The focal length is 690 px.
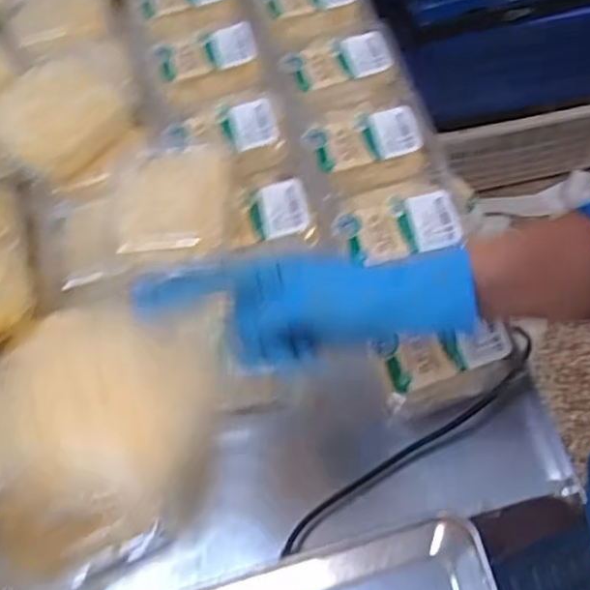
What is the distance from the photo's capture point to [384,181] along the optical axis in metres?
0.66

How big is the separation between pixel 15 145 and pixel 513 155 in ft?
3.50

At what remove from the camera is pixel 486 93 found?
4.131ft

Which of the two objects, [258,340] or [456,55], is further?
[456,55]

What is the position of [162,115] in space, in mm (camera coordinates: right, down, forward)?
(-139, -191, 743)

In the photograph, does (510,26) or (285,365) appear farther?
(510,26)

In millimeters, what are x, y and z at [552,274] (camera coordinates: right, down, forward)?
(170, -13, 440)

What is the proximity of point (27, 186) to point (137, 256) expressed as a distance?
18.7 centimetres

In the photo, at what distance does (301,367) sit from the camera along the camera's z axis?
452 mm

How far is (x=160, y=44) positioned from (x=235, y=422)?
42.2 cm

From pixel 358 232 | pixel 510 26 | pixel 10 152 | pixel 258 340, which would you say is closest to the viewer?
pixel 258 340

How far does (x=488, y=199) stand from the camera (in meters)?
1.56

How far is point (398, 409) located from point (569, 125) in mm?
1037

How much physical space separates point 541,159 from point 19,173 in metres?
1.15

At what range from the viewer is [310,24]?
764mm

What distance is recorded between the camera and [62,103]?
692 millimetres

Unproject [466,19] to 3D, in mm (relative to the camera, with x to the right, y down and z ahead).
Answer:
(287, -463, 1098)

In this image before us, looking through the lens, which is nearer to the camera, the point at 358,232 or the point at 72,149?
the point at 358,232

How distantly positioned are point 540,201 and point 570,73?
37.7cm

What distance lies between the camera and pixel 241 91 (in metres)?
0.74

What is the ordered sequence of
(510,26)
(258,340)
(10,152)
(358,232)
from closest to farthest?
1. (258,340)
2. (358,232)
3. (10,152)
4. (510,26)

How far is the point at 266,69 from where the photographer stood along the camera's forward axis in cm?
74.5

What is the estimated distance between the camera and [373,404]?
0.68 m
